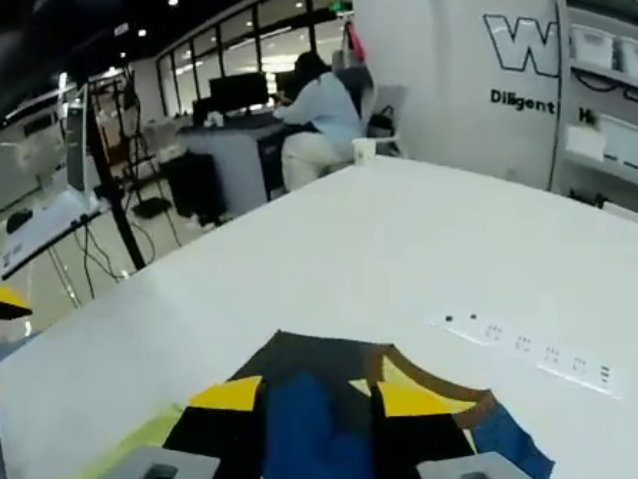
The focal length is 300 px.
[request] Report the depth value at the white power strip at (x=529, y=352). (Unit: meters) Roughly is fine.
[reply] 0.27 meters.
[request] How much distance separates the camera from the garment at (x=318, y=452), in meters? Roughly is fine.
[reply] 0.21 meters.
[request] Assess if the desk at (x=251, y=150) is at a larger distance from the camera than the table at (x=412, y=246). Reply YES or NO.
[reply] YES.
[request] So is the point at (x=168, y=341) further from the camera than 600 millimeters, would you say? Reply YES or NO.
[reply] NO.
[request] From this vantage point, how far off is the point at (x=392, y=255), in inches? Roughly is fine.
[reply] 19 inches.
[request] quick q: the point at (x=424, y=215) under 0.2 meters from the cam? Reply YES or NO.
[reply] NO.
